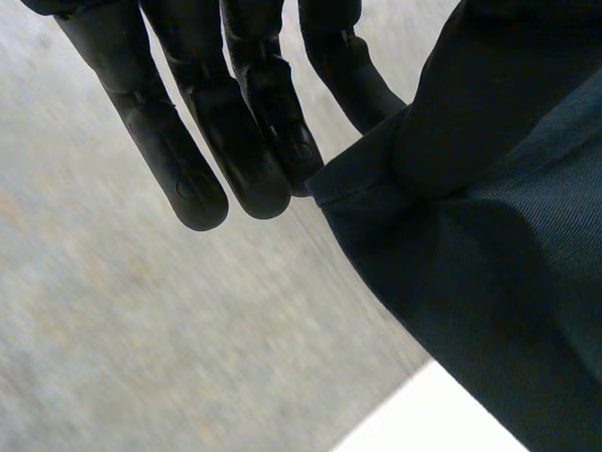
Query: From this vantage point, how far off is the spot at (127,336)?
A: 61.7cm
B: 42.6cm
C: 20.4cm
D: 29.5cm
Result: A
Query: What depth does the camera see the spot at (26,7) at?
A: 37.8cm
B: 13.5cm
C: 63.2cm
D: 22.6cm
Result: C
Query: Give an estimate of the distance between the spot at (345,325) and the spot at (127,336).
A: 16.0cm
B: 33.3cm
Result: B
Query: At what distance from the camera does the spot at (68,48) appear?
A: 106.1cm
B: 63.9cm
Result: B
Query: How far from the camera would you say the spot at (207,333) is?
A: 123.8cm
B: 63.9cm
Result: B
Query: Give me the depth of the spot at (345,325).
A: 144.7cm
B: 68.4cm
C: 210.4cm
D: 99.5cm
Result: B
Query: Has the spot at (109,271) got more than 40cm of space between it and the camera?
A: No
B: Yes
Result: B
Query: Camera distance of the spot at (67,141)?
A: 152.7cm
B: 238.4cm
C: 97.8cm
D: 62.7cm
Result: D
